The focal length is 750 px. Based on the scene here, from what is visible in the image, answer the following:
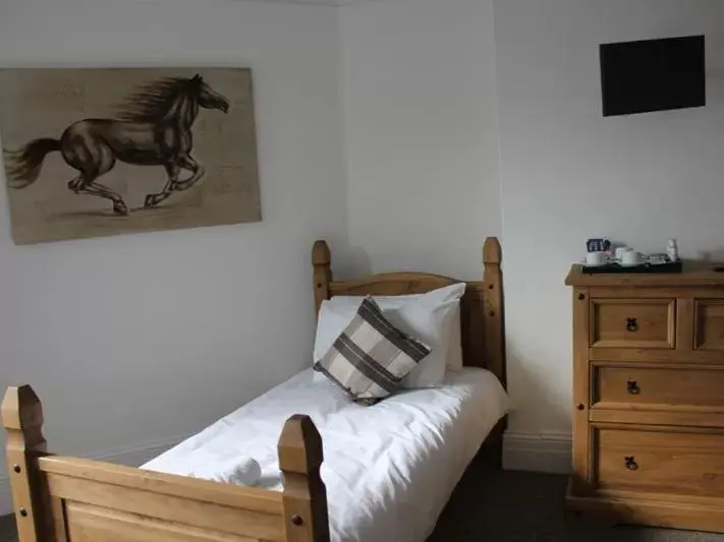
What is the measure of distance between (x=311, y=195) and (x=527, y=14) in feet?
4.68

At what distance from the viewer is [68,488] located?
2148 millimetres

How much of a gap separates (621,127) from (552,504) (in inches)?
65.8

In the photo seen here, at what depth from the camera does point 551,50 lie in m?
3.32

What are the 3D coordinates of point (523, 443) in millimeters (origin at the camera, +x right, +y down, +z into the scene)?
(782, 836, 3631)

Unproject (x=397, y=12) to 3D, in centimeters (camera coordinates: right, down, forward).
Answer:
(18, -133, 387)

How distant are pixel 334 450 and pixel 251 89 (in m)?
2.03

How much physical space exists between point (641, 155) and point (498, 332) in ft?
3.44

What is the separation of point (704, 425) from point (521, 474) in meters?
0.96

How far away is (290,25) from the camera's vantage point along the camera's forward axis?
12.8 feet

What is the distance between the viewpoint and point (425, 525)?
2.52 metres

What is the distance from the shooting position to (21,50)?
3.38 m

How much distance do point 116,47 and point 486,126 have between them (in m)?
1.83

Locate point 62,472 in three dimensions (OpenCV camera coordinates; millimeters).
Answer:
(-852, 574, 2139)

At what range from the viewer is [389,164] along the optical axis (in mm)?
3992

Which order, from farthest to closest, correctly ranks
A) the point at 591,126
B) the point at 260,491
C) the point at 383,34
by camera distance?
the point at 383,34 > the point at 591,126 > the point at 260,491

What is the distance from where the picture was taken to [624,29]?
3.21m

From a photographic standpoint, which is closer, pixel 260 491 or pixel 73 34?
pixel 260 491

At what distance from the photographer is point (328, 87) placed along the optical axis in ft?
13.2

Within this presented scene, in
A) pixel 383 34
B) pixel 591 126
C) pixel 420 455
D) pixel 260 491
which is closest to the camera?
pixel 260 491

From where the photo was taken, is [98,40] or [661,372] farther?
[98,40]

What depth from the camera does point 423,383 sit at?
11.0 ft
